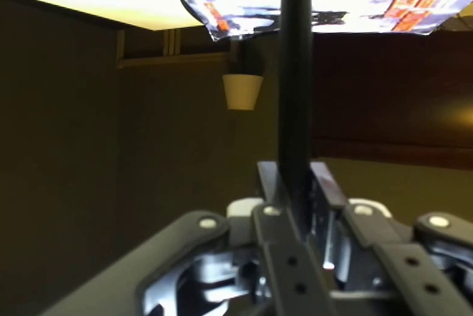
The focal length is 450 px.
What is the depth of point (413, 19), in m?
0.313
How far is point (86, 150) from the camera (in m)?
3.127
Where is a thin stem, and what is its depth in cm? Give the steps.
Position in the image: (295, 74)
Opposite edges: (279, 72), (312, 73)
Size in pixels = sqrt((312 - 279)**2 + (73 - 72)**2) = 33 px
Real size ~ 1.2 cm
Depth = focal length * real size / size in pixels = 450 * 1.2 / 33 = 16.4 cm
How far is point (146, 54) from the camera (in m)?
3.106
